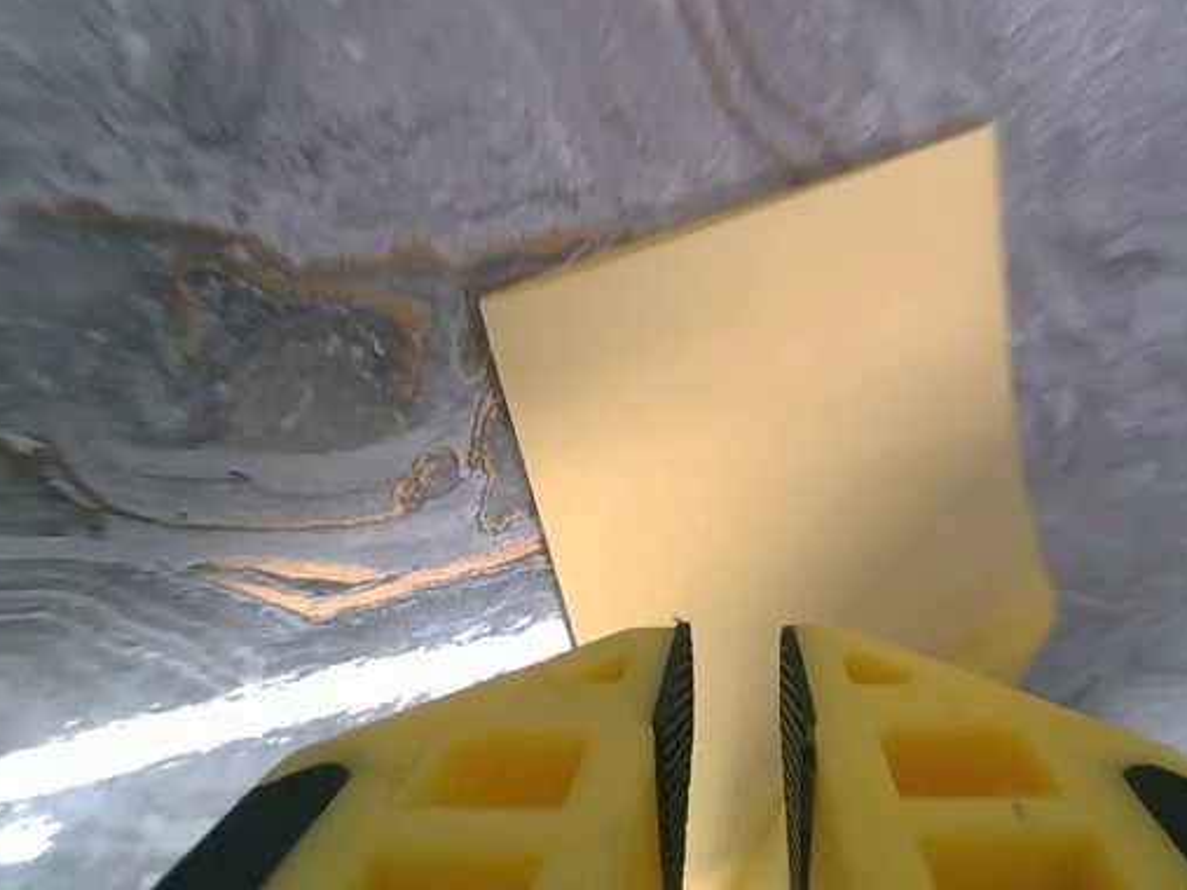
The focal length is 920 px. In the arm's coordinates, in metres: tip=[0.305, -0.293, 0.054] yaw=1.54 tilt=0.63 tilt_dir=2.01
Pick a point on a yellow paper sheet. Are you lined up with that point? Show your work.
Yellow paper sheet: at (762, 399)
Going straight down, the gripper lands at: (559, 528)
Gap right in the image ≈ 0.036 m
Gap up in the image ≈ 0.015 m
Image right, in the arm's axes = (cos(yaw), sin(yaw)) = (cos(1.54), sin(1.54)) = (0.031, 1.000)
Image up, in the arm's axes = (-sin(yaw), cos(yaw)) = (-1.000, 0.031)
Move = gap right × image right + gap up × image up = 0.036 × (0.031, 1.000) + 0.015 × (-1.000, 0.031) = (-0.014, 0.036) m
New position = tip + move = (0.305, -0.293) + (-0.014, 0.036) = (0.291, -0.257) m
Length of the move = √((-0.014)² + 0.036²) = 0.039 m
Lined up (within 0.02 m)? 0.039 ≥ 0.02, so no
